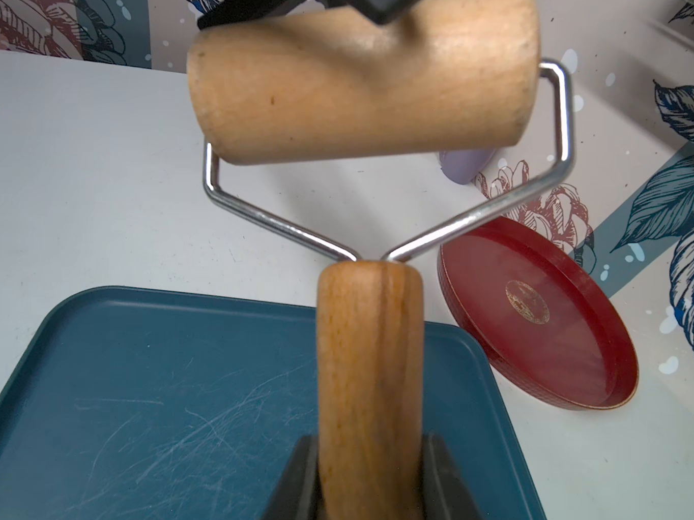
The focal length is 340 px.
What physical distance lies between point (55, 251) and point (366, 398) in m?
0.333

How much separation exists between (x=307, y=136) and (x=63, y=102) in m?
0.466

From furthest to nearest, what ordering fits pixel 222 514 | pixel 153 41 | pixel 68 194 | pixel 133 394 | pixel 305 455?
pixel 153 41 → pixel 68 194 → pixel 133 394 → pixel 222 514 → pixel 305 455

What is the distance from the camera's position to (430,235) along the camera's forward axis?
9.7 centimetres

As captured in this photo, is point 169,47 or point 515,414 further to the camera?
point 169,47

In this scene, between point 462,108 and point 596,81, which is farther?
point 596,81

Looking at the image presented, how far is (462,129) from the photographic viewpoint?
8.8 centimetres

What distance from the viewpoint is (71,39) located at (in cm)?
51.5

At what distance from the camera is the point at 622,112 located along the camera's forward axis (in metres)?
0.469

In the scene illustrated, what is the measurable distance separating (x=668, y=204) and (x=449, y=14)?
56.1 centimetres

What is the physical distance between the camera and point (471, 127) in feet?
0.287

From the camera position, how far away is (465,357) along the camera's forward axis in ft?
1.200

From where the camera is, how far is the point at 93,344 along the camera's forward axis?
0.260m

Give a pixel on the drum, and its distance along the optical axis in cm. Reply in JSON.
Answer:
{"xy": [357, 79], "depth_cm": 8.7}

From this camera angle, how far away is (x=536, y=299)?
479 millimetres

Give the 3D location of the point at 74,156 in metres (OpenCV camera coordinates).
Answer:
(-0.276, -0.098, 0.370)

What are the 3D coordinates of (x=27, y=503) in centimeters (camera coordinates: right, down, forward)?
(-17.0, 12.2, 19.8)

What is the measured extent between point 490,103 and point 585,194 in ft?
1.852
